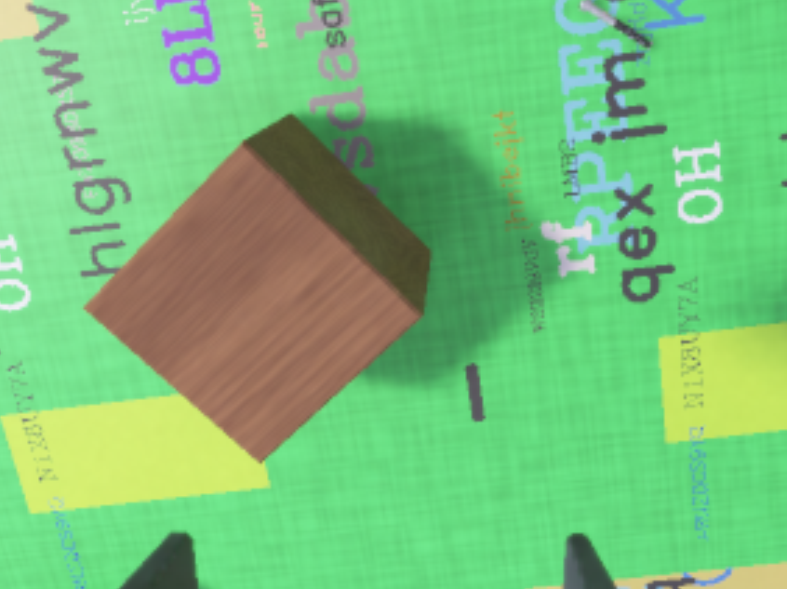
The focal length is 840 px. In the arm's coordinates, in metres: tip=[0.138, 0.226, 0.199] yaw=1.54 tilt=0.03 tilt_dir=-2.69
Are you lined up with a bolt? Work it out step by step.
Bolt: at (615, 23)
Spot straight below the gripper: (423, 270)
Error right in the image ≈ 0.057 m
Error up in the image ≈ 0.078 m
Image right, in the arm's axes = (cos(yaw), sin(yaw)) = (cos(1.54), sin(1.54)) = (0.031, 1.000)
Image up, in the arm's axes = (-sin(yaw), cos(yaw)) = (-1.000, 0.031)
Move = error right * image right + error up * image up = 0.057 * (0.031, 1.000) + 0.078 * (-1.000, 0.031) = (-0.076, 0.059) m
Goal = tip + move = (0.138, 0.226) + (-0.076, 0.059) = (0.062, 0.285) m
Distance to move = sqrt((-0.076)^2 + 0.059^2) = 0.096 m
Lined up (within 0.02 m)? 0.096 >= 0.02, so no
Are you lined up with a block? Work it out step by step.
Block: at (269, 288)
Spot straight below the gripper: (423, 270)
Error right in the image ≈ -0.036 m
Error up in the image ≈ 0.014 m (measured parallel to the ground, though from here the point appears below the landing spot)
Image right, in the arm's axes = (cos(yaw), sin(yaw)) = (cos(1.54), sin(1.54)) = (0.031, 1.000)
Image up, in the arm's axes = (-sin(yaw), cos(yaw)) = (-1.000, 0.031)
Move = error right * image right + error up * image up = -0.036 * (0.031, 1.000) + 0.014 * (-1.000, 0.031) = (-0.015, -0.036) m
Goal = tip + move = (0.138, 0.226) + (-0.015, -0.036) = (0.123, 0.190) m
Distance to move = sqrt((-0.015)^2 + (-0.036)^2) = 0.039 m
Lined up (within 0.02 m)? 0.039 >= 0.02, so no
